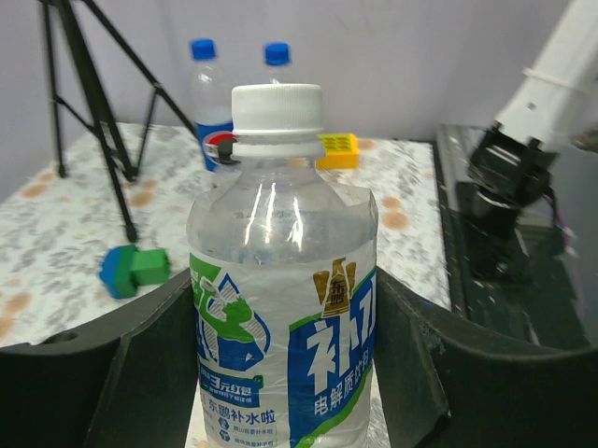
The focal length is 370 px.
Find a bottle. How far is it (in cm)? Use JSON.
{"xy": [283, 238], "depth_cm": 10.3}
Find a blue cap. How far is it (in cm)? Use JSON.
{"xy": [277, 51], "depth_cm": 40.8}
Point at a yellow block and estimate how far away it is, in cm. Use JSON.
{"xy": [341, 148], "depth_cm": 62.6}
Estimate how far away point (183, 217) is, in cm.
56.2
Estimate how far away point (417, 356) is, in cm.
8.6
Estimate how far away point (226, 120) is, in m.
0.485
